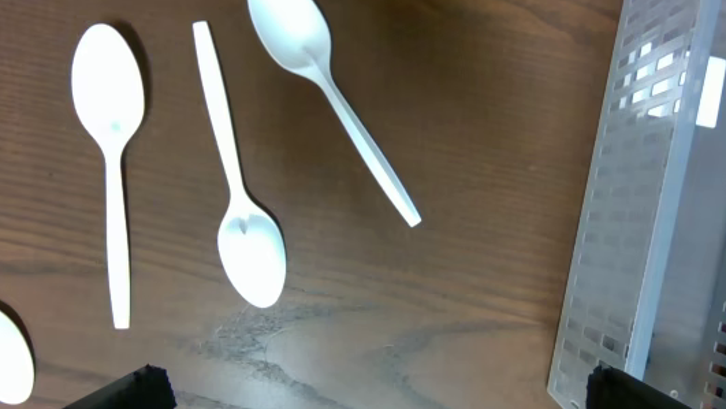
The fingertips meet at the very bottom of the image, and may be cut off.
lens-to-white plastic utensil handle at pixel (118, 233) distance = 10.0 in
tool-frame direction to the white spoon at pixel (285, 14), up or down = up
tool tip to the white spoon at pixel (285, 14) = 9.1 in
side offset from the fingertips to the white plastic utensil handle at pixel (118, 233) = left by 5.8 in
